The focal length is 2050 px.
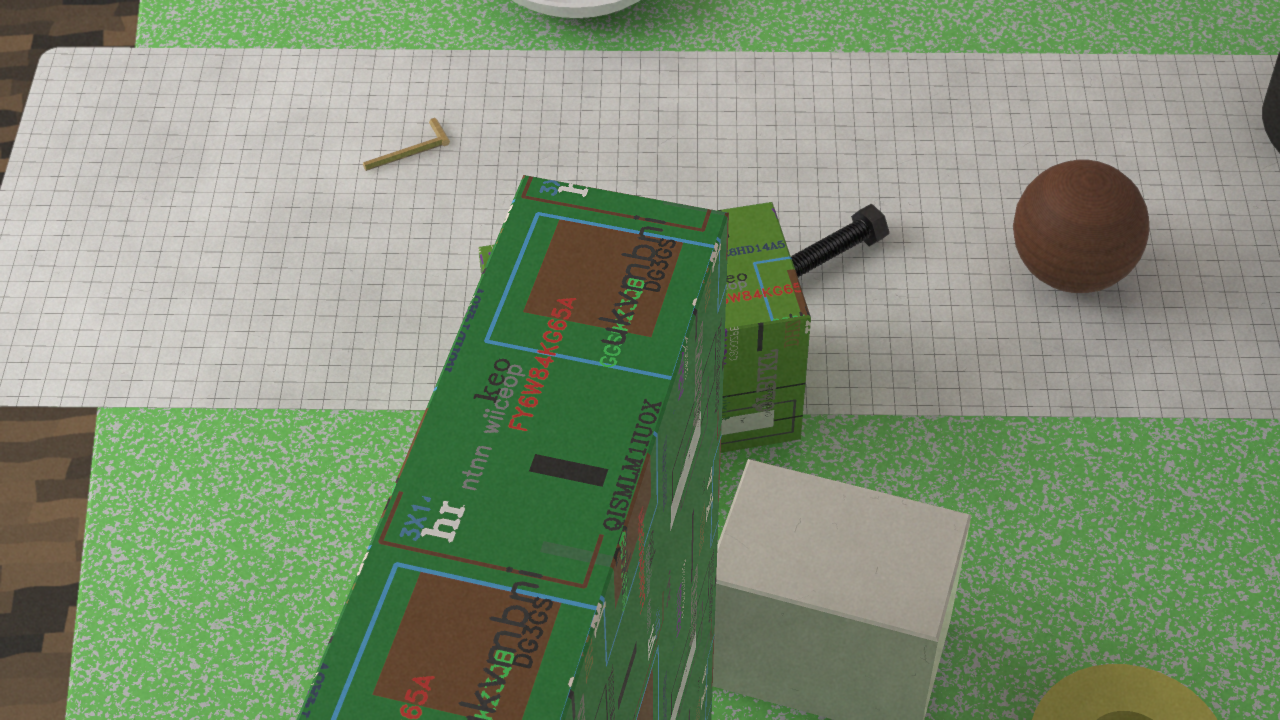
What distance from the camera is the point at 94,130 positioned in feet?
3.126

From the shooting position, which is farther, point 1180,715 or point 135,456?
point 135,456

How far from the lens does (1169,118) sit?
95.1cm

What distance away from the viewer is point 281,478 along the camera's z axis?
0.826m

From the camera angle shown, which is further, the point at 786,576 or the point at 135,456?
the point at 135,456

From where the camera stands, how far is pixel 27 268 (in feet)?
2.948

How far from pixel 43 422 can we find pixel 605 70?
4.027 ft

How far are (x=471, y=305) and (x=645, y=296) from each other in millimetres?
43

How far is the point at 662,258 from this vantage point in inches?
20.24

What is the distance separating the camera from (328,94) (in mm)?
966

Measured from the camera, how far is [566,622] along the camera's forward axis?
1.466 ft

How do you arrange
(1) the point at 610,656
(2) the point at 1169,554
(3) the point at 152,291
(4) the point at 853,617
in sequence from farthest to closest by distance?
(3) the point at 152,291 → (2) the point at 1169,554 → (4) the point at 853,617 → (1) the point at 610,656

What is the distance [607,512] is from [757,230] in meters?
0.352

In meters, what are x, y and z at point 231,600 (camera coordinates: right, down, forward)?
(-0.158, 0.093, 0.789)

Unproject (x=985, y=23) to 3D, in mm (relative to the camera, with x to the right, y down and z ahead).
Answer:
(168, -164, 994)

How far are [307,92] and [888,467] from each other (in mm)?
339

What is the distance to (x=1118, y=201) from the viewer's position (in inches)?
33.24
